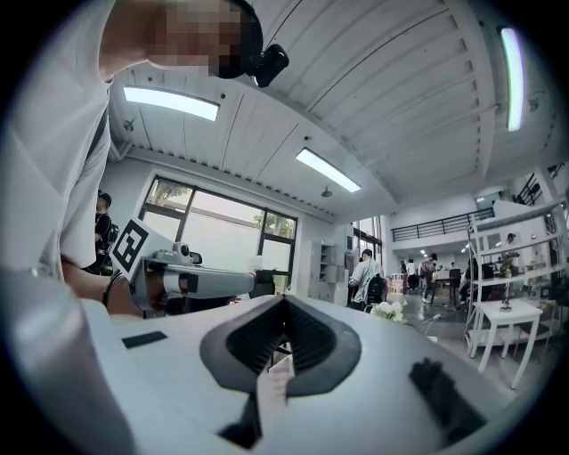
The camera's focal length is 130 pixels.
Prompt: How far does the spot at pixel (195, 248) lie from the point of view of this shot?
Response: about 243.4 cm

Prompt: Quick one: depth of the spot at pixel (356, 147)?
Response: about 162.1 cm

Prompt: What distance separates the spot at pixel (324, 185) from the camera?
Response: about 264.0 cm

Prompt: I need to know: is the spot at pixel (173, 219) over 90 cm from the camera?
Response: yes

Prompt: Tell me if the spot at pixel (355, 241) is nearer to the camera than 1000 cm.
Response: yes

